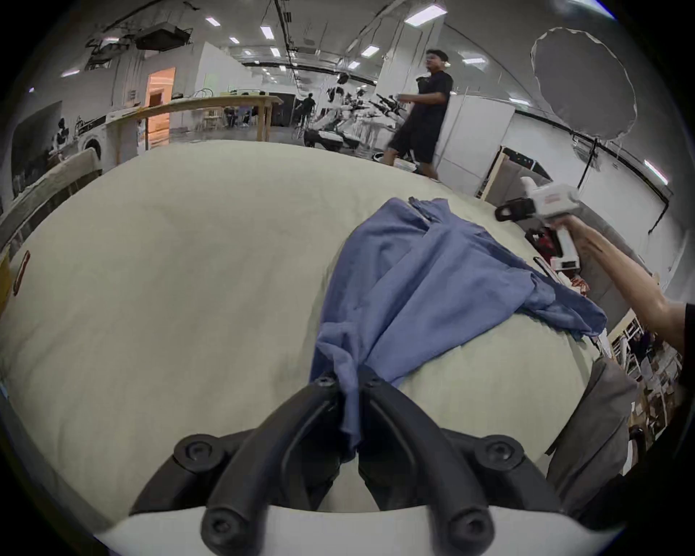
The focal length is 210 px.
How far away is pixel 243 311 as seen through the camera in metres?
0.15

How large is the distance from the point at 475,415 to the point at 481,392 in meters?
0.03

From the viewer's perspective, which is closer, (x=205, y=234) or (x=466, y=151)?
(x=205, y=234)

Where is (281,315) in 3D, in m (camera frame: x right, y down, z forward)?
(-0.053, 0.029, 0.157)

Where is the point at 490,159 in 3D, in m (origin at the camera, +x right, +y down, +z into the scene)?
(1.889, -1.575, 1.993)

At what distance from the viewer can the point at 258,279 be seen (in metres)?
0.18

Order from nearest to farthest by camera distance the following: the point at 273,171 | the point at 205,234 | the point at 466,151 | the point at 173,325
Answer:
the point at 173,325 → the point at 205,234 → the point at 273,171 → the point at 466,151

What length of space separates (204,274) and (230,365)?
0.10m

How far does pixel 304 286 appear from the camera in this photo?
186 mm

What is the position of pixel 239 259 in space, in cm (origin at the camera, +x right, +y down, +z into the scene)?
(-11.1, -1.9, 19.1)

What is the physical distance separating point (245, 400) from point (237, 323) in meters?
0.06

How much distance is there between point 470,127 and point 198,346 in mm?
3614

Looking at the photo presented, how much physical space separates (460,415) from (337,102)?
3929 millimetres

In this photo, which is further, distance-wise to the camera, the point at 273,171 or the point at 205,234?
the point at 273,171

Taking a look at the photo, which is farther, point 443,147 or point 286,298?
point 443,147

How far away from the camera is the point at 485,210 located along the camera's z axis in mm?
840

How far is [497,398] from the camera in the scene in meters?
0.14

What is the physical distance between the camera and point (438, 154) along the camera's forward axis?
2.87 metres

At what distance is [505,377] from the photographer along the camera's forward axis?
0.511 feet

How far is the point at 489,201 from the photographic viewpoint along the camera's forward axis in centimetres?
108.6

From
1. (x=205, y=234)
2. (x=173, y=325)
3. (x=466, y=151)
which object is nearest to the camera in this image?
(x=173, y=325)

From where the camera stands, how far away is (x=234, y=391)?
105 millimetres

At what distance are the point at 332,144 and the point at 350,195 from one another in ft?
11.34
